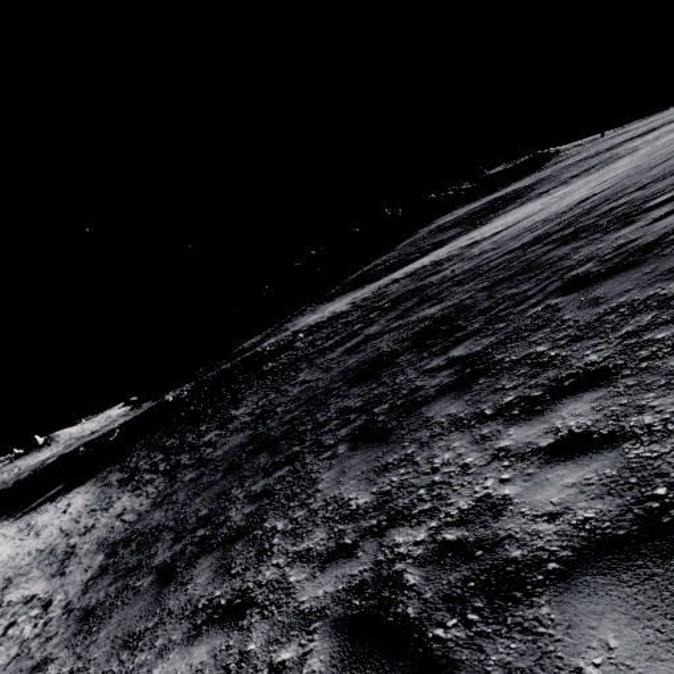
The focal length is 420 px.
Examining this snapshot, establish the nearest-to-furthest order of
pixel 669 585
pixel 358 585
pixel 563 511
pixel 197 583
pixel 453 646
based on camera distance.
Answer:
pixel 669 585 < pixel 453 646 < pixel 563 511 < pixel 358 585 < pixel 197 583

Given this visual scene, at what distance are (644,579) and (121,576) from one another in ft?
32.7

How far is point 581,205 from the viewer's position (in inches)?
522

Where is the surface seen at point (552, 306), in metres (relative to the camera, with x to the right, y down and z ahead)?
(3.31, -0.44, 6.36)

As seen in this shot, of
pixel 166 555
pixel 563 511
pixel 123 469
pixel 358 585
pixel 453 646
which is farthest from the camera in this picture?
pixel 123 469

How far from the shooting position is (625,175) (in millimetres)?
13800

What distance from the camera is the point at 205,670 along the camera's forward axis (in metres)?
3.54

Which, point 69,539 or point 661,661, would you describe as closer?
point 661,661

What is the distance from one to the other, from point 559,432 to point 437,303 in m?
10.0

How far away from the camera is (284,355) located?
2713cm

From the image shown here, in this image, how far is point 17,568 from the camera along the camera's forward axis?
14.9m

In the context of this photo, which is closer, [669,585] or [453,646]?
[669,585]

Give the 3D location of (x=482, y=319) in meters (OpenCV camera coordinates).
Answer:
(2.93, -0.31, 8.37)

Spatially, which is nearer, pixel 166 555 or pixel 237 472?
pixel 166 555

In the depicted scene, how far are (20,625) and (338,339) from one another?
1450 cm

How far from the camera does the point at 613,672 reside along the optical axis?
1536 mm

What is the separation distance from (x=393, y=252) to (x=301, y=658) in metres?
56.7

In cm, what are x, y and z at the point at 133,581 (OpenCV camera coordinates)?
(-381, 463, 781)

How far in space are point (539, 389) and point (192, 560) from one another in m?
5.89

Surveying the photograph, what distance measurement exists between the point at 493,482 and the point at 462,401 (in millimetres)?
2136

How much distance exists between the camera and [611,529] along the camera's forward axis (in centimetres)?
216

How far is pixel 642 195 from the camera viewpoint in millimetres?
9268

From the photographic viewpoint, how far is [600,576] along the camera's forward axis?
1948 mm
